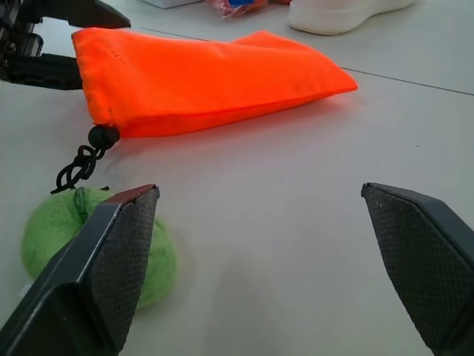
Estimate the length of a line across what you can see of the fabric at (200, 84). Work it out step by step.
Physical size ≈ 20.2 cm
Opposite edges: (83, 81), (356, 88)
Size in the image = √((356 − 83)² + (88 − 81)²) = 273 px
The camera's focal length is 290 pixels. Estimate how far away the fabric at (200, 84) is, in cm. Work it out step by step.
Depth = focal length × physical size ÷ size in the image = 290 × 20.2 ÷ 273 = 21.5 cm
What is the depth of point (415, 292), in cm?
7.2
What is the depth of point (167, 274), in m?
0.124
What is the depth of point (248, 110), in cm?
21.4
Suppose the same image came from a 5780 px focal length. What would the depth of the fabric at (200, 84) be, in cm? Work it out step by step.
Depth = focal length × physical size ÷ size in the image = 5780 × 20.2 ÷ 273 = 427.7 cm
